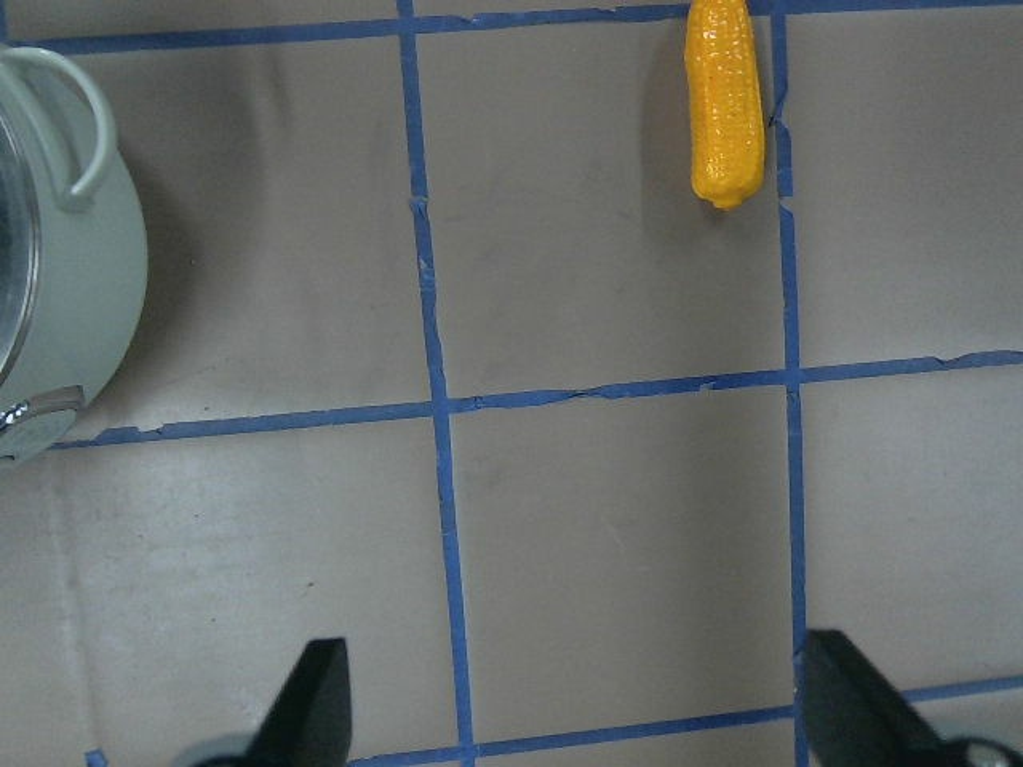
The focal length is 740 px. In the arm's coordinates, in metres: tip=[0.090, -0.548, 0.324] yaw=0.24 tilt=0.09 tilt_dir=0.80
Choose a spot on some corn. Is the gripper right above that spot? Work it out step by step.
Corn: at (726, 119)
Spot straight below the gripper: (500, 449)
Offset right in the image ≈ 0.135 m
Offset up in the image ≈ 0.198 m
Image right, in the arm's axes = (cos(yaw), sin(yaw)) = (cos(0.24), sin(0.24)) = (0.971, 0.238)
Image up, in the arm's axes = (-sin(yaw), cos(yaw)) = (-0.238, 0.971)
Move = offset right × image right + offset up × image up = 0.135 × (0.971, 0.238) + 0.198 × (-0.238, 0.971) = (0.084, 0.224) m
Goal = tip + move = (0.090, -0.548) + (0.084, 0.224) = (0.174, -0.324) m
Length of the move = √(0.084² + 0.224²) = 0.239 m
Lined up (within 0.02 m)? 0.239 ≥ 0.02, so no
